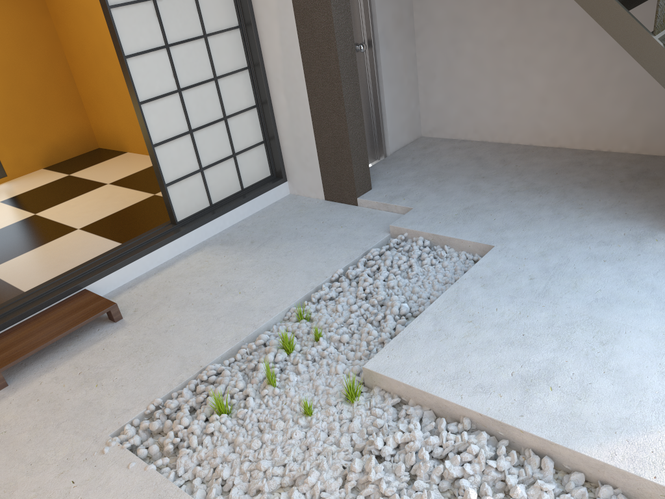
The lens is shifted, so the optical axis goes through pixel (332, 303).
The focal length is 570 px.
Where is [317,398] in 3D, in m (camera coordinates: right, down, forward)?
(-0.06, 0.40, 2.40)

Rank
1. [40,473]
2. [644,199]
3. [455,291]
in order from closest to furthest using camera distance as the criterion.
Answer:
[40,473] < [455,291] < [644,199]

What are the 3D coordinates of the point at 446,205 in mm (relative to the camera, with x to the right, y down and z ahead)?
(730, -628, 3673)

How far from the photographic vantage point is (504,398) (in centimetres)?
213

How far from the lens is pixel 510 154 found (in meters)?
4.27

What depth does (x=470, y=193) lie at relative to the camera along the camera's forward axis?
149 inches

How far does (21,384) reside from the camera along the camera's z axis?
279 centimetres

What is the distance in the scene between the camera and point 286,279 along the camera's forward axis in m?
3.29

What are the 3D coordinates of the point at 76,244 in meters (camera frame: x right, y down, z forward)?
(-1.72, -0.40, 3.86)

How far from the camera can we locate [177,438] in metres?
2.28

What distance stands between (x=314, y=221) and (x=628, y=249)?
194cm

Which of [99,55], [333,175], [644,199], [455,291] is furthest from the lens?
[99,55]

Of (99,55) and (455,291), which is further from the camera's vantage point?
(99,55)

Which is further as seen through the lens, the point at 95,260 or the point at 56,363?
the point at 95,260

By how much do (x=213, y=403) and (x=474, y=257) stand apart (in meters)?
1.68

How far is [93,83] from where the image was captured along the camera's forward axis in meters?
5.51

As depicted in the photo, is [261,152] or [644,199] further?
[261,152]

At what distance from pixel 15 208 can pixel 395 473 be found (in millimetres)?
4142

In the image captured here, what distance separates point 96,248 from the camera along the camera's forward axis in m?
3.75

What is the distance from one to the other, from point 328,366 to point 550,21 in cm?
294

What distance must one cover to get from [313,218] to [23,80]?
3.44 meters

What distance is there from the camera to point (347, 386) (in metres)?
2.35

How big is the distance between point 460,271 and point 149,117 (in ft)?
6.88
